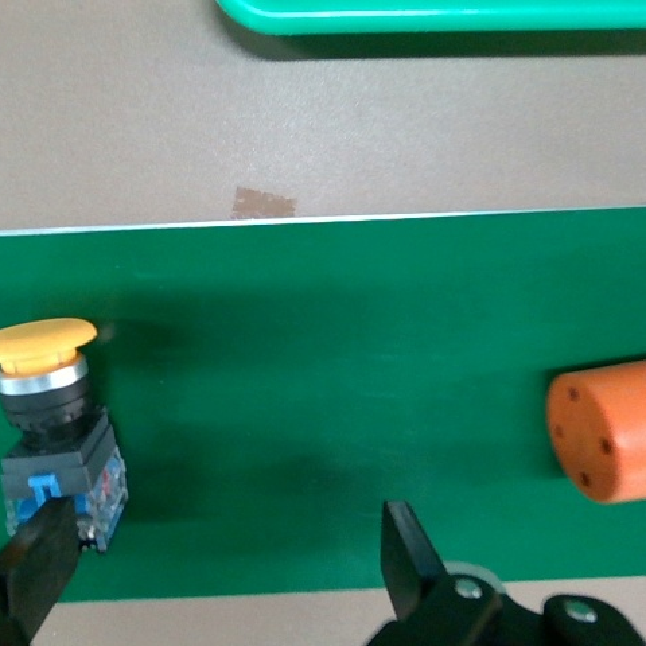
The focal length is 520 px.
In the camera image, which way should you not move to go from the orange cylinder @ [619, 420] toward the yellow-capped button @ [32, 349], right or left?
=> Right.
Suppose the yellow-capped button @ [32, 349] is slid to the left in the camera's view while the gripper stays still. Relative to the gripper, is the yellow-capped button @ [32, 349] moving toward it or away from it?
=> Away from it.
